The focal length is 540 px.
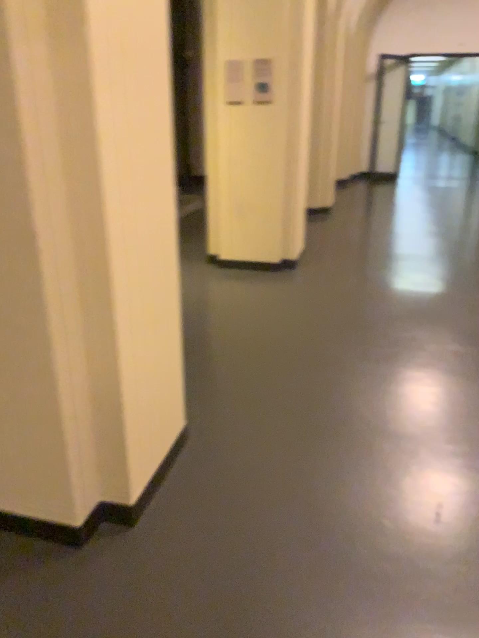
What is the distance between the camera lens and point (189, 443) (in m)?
2.36

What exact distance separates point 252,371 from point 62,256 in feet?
5.49

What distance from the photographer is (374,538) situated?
185cm

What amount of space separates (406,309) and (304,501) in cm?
226

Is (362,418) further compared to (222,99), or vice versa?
(222,99)

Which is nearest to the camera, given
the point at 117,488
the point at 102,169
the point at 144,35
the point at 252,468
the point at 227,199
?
the point at 102,169

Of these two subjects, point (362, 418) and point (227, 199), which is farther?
point (227, 199)

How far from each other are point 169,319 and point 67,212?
689mm

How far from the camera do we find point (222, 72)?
4277 mm

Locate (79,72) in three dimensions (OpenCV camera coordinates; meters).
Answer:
(-0.42, -0.64, 1.43)

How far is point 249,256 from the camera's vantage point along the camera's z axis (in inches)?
187

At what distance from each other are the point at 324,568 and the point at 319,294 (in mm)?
2693

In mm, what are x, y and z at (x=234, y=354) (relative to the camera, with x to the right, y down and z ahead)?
(-24, 250, 3219)

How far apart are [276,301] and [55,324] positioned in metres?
2.61

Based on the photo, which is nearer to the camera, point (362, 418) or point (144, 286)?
point (144, 286)

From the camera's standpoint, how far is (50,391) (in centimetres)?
164

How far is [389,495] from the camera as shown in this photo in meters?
2.06

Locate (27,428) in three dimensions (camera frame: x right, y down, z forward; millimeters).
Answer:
(-673, 373, 1720)

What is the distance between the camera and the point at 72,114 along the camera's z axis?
1.44 meters

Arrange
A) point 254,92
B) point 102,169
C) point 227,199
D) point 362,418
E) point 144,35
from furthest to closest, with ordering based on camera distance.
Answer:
point 227,199, point 254,92, point 362,418, point 144,35, point 102,169

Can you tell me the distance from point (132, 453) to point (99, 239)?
0.77m

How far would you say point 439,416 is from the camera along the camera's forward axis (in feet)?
8.46

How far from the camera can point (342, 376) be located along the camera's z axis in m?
2.96
